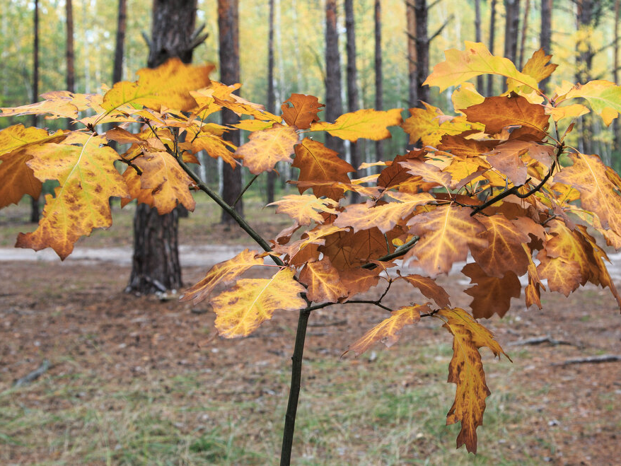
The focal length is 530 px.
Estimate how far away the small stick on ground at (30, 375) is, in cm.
329.7
